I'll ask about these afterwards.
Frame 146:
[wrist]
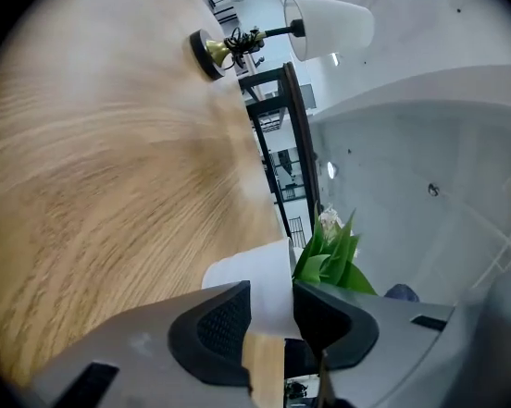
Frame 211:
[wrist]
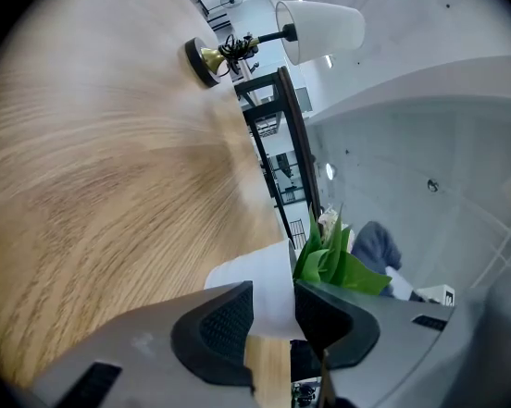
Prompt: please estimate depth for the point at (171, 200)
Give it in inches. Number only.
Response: 5.3

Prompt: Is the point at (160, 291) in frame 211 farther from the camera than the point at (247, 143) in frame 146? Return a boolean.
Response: False

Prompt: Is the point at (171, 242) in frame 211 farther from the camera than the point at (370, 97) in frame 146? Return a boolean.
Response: False

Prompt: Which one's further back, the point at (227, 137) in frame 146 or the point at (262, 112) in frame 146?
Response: point at (262, 112) in frame 146

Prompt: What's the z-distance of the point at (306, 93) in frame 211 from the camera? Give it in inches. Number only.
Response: 149.2

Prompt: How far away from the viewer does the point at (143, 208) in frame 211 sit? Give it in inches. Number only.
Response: 4.0

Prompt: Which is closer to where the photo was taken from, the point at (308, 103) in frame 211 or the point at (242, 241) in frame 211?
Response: point at (242, 241) in frame 211

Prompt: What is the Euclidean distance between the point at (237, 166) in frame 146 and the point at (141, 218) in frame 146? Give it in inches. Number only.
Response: 10.1

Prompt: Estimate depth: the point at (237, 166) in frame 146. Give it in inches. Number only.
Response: 13.0

